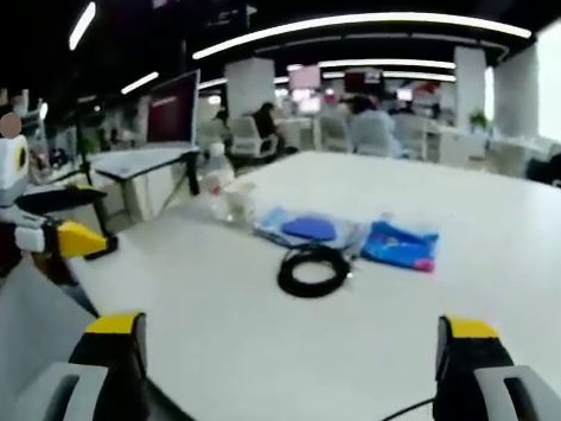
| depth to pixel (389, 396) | 179 mm. |
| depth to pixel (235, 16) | 576 mm. |
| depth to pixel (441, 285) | 313 mm. |
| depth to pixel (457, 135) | 2442 mm. |
